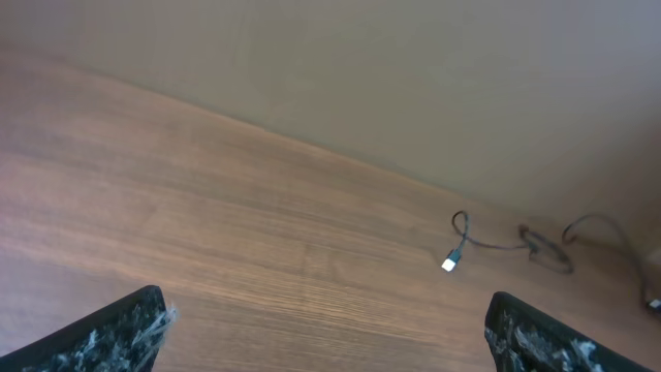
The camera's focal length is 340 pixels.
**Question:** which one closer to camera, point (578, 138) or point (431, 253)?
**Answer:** Point (431, 253).

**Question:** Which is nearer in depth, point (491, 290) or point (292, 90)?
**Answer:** Point (491, 290), I think.

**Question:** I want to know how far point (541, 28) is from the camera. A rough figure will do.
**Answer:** Estimated at 560 millimeters.

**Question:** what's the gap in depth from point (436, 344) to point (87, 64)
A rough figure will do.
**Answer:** Around 201 millimeters deeper.

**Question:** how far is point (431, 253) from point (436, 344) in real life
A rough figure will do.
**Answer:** About 160 millimeters.

